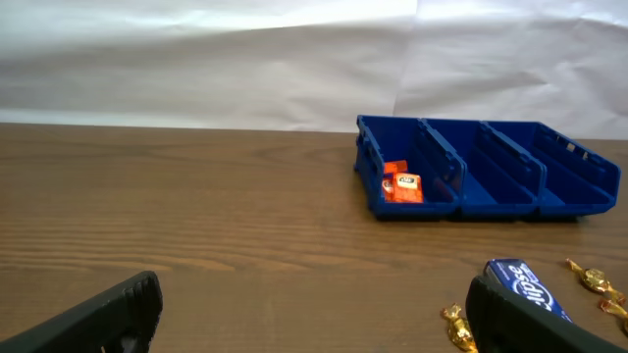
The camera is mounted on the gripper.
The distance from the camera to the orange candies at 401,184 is 0.411 metres.
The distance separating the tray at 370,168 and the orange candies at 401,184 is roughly 0.046 metres.
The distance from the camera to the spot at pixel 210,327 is 0.265 metres.
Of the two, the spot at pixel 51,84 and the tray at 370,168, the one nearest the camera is the tray at 370,168.
